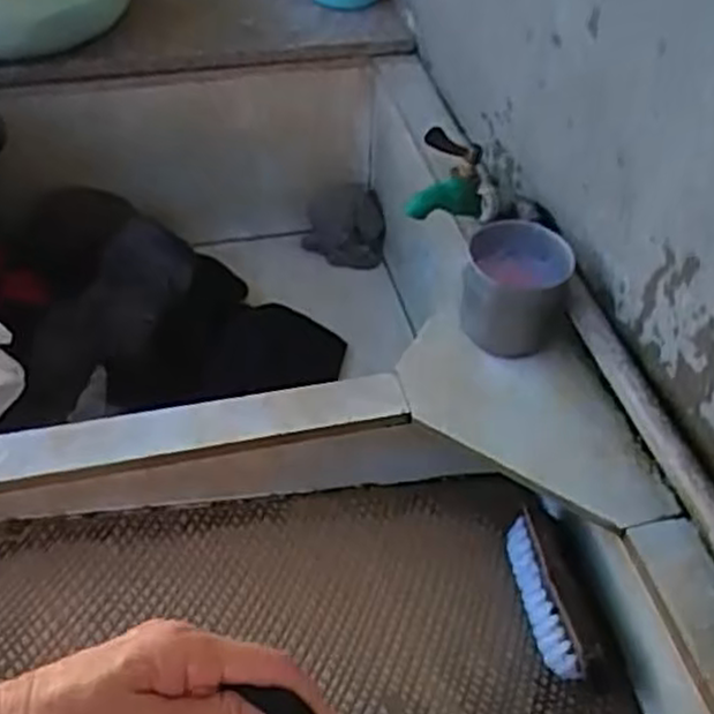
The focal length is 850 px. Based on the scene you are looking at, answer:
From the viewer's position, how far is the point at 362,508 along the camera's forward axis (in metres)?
0.583

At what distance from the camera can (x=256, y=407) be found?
1.802 feet

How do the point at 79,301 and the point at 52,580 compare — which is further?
the point at 79,301

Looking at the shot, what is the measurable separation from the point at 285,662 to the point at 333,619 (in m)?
0.175

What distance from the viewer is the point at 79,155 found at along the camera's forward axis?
86.7cm

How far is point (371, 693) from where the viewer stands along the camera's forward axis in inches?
19.12

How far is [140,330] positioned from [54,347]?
2.98 inches

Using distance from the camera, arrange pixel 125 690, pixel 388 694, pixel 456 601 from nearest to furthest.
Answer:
pixel 125 690 → pixel 388 694 → pixel 456 601

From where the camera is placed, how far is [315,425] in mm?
541

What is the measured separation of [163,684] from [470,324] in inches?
13.42

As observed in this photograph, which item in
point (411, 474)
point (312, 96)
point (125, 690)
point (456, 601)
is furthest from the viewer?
point (312, 96)

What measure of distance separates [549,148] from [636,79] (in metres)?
0.140

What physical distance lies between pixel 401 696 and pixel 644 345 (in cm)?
26.0

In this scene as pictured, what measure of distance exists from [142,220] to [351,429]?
392 mm

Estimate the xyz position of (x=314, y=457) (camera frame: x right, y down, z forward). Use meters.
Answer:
(-0.028, 0.067, 0.560)

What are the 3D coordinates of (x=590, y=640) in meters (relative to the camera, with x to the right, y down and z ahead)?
(0.136, 0.166, 0.486)

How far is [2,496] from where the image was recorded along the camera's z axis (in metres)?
0.514

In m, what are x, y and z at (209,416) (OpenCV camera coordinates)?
(-0.094, 0.039, 0.542)

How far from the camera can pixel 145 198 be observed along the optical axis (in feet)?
2.984

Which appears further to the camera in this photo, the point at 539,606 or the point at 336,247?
the point at 336,247

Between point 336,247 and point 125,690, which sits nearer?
point 125,690

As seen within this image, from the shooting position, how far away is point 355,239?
0.964 metres

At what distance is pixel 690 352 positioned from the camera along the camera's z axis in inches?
18.96
